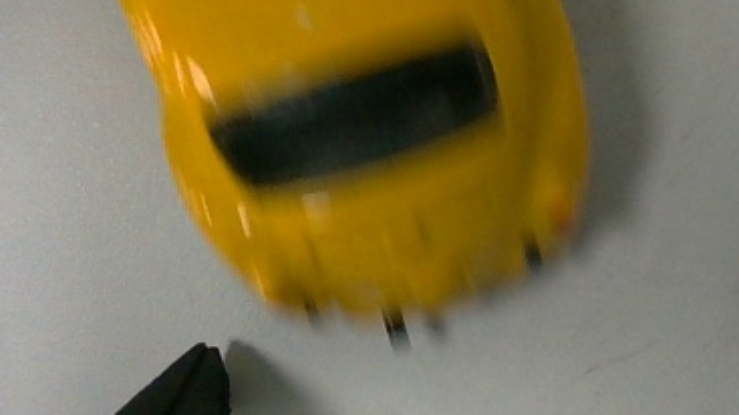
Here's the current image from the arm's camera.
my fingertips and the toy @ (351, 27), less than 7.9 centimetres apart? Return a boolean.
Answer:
true
